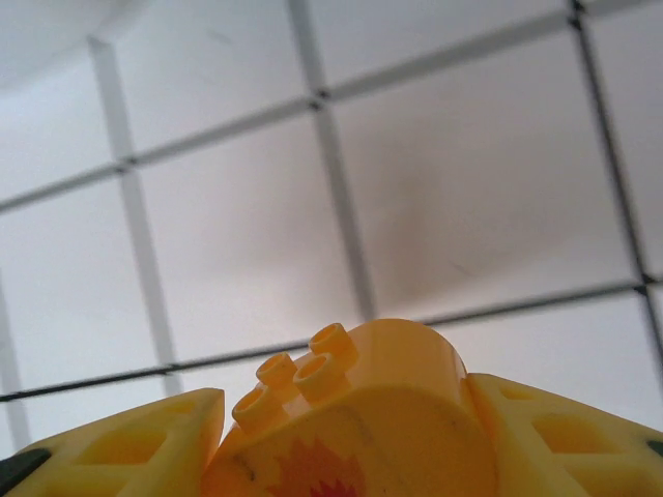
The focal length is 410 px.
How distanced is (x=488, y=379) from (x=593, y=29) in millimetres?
136

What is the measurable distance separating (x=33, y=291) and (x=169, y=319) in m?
0.083

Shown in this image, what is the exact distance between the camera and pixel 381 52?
0.537 feet

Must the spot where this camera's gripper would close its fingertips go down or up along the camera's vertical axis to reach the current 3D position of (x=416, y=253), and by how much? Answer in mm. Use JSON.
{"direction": "up", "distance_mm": 34}

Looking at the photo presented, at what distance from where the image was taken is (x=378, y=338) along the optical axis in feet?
0.302

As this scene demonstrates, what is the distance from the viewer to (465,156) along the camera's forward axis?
6.19 inches

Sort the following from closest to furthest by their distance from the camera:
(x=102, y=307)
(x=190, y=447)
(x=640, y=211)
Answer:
(x=190, y=447) → (x=640, y=211) → (x=102, y=307)

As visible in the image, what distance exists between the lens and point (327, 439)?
2.82 inches

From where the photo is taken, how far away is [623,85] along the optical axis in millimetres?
143

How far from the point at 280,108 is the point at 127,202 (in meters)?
0.087

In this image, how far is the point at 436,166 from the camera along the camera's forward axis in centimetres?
16.0

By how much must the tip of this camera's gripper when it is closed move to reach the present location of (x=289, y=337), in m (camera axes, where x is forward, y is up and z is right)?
(0.084, -0.002, -0.020)

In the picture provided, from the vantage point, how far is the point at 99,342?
203 millimetres

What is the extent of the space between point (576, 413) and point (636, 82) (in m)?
0.130

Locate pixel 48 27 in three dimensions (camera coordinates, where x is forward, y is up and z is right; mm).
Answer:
(174, 97, -121)

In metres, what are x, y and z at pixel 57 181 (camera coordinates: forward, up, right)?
(0.207, 0.036, -0.140)

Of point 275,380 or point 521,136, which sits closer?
point 275,380

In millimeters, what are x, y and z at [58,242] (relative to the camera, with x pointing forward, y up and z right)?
(208, 5, -140)

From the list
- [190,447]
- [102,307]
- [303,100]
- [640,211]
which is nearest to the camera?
[190,447]

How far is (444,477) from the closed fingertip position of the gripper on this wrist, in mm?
28

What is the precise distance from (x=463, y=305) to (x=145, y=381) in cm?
15.2

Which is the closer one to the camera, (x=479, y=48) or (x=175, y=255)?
(x=479, y=48)

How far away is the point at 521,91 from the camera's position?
5.96 inches

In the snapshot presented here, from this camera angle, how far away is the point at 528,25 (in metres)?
0.150

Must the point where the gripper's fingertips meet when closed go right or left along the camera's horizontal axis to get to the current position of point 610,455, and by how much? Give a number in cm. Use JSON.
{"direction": "right", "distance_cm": 3.9}

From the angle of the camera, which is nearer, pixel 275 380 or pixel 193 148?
pixel 275 380

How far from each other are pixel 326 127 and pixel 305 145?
12 mm
